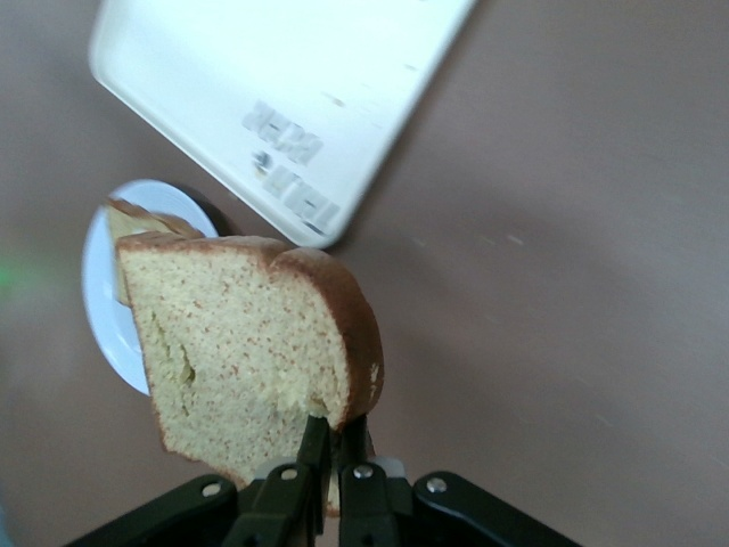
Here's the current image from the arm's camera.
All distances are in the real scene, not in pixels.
point-to-point distance the spot at <543, 451>–the spot at <201, 156> ... 0.40 m.
depth order the spot at <439, 107> vs the spot at <103, 239> - farther ... The spot at <103, 239>.
the spot at <543, 451> depth value ... 0.31 m.
